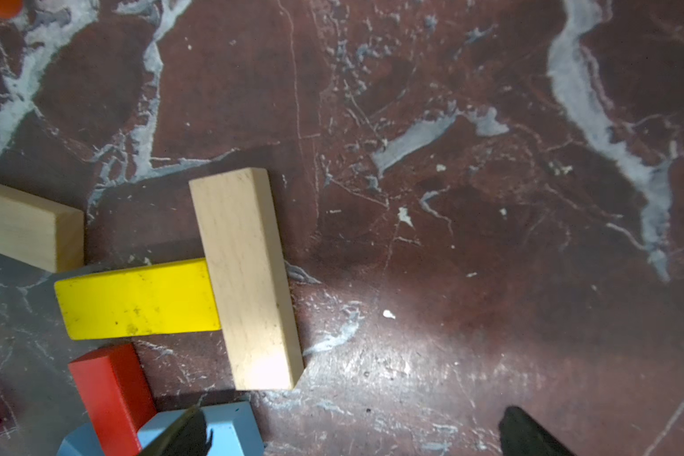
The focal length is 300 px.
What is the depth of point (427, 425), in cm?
13.7
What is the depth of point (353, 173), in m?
0.123
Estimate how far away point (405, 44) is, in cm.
11.0
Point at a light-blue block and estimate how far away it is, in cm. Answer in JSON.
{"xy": [236, 452], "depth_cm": 14.5}
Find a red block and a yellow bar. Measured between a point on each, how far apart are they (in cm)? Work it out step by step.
Red block: pixel (111, 384), depth ≈ 15.5 cm
Yellow bar: pixel (156, 299), depth ≈ 13.9 cm
Gap in the image plane ≈ 5.5 cm
Depth gap = 15.5 − 13.9 = 1.6 cm
Total distance = √(gap in the image plane² + depth gap²) = √(5.5² + 1.6²) = 5.7 cm
